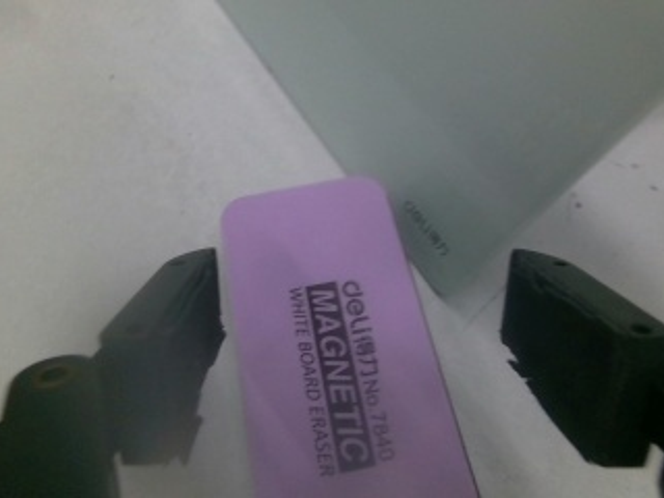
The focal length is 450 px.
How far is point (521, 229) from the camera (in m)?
0.118
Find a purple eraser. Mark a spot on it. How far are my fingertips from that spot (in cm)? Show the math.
Where the fingertips would meet: pixel (356, 275), depth: about 11.2 cm
Purple eraser: pixel (349, 420), depth: about 10.8 cm
Ahead = object depth - fingertip depth = 10.8 - 11.2 = -0.4 cm
Right of the fingertips: about -0.2 cm
Down from the fingertips: about 3.4 cm
Total distance = sqrt(ahead^2 + right^2 + down^2) = sqrt((-0.4)^2 + (-0.2)^2 + 3.4^2) = 3.4 cm
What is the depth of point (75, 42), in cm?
20.8
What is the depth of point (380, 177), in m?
0.156
